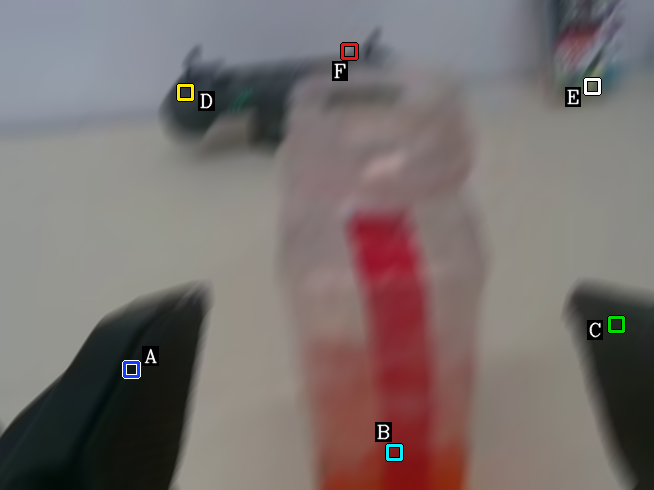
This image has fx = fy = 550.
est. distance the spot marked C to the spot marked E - 51.8 cm
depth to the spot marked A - 7.0 cm
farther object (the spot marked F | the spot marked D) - the spot marked F
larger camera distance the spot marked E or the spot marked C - the spot marked E
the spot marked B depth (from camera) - 13.4 cm
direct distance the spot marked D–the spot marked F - 19.1 cm
